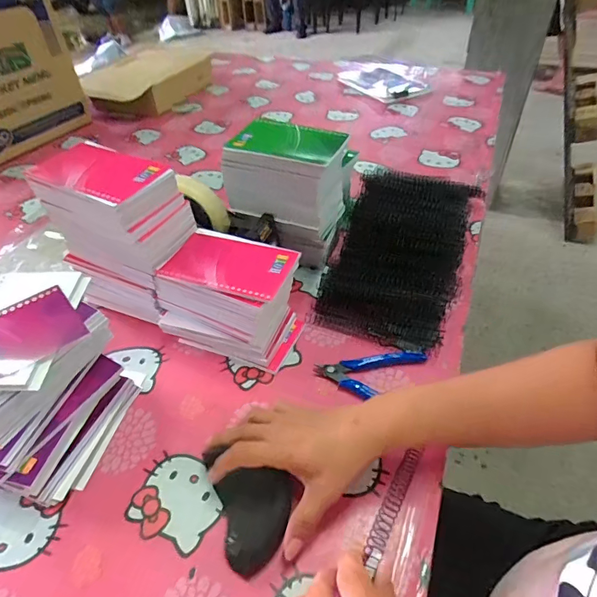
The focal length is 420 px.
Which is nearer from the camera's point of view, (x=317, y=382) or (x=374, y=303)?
(x=317, y=382)

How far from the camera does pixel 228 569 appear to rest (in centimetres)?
33.6

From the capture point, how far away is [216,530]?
35.7 centimetres

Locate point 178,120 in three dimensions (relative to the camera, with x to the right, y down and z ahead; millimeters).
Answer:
(-290, -431, 1007)

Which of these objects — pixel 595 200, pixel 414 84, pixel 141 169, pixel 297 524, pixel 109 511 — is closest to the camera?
pixel 297 524

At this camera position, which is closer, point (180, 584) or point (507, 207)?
point (180, 584)

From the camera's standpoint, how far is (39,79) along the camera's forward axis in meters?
0.866

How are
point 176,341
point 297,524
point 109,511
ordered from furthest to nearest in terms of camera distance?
point 176,341 > point 109,511 > point 297,524

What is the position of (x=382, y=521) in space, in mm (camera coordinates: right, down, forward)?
(72, 191, 358)

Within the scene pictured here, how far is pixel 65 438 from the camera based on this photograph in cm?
37.2

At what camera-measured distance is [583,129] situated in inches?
66.21

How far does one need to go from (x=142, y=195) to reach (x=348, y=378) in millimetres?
285

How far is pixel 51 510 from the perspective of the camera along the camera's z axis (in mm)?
369

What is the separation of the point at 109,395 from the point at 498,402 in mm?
368

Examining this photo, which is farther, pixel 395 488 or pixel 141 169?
pixel 141 169

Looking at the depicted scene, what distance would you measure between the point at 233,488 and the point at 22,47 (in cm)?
93.4

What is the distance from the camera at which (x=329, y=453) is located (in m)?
0.334

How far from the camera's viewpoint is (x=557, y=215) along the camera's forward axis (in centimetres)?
211.1

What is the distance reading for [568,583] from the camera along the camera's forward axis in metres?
0.271

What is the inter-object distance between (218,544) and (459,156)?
0.778 m

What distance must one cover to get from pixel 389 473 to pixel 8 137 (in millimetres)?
955

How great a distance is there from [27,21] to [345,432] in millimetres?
978

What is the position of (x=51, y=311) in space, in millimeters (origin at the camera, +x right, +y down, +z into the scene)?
(-226, 12, 380)
